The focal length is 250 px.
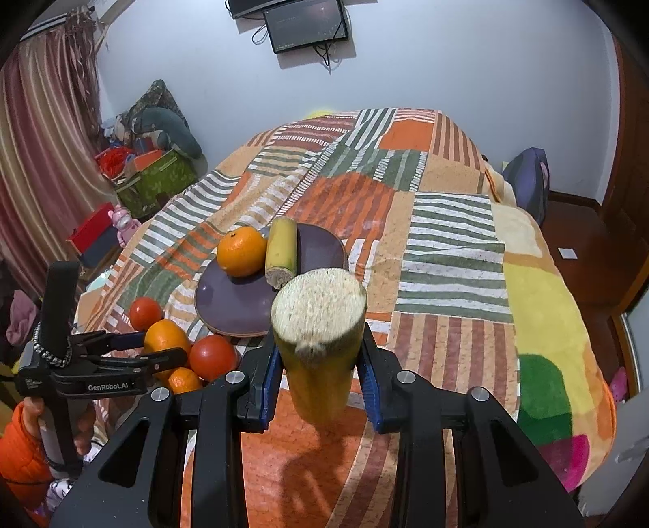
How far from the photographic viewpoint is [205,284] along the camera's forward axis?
30.7 cm

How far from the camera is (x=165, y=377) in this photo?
18.7cm

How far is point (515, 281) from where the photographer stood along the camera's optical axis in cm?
22.5

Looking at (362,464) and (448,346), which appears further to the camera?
(448,346)

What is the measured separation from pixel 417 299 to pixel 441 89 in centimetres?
132.2

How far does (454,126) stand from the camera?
1.733ft

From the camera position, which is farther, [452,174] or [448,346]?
[452,174]

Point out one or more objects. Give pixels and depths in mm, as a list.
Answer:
- plate [227, 300]: 288 mm
- cloth-covered table [438, 244]: 282 mm

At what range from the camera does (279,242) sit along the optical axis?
29.7cm

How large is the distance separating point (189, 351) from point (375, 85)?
139.6 cm

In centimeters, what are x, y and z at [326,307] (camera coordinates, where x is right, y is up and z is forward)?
(0.3, -1.3, 8.8)

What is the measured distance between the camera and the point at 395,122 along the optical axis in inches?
22.27

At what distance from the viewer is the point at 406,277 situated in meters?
0.266

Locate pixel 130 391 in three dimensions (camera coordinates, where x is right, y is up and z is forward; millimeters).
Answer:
(-142, -93, 134)

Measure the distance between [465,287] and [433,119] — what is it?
1.807 ft

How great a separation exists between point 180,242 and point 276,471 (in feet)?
1.241

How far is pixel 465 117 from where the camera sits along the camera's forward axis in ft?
3.320

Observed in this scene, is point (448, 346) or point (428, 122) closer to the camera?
point (448, 346)
